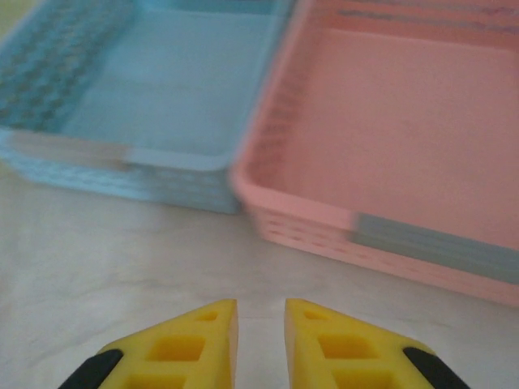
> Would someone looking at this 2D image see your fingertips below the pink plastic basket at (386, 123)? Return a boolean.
True.
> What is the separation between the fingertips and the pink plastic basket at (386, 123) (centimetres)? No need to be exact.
Distance is 24 cm.
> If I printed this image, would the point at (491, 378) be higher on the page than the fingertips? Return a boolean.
False.
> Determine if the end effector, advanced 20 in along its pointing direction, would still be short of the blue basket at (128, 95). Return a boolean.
false
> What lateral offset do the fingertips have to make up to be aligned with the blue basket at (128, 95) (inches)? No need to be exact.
Roughly 5 in left for the blue basket at (128, 95).
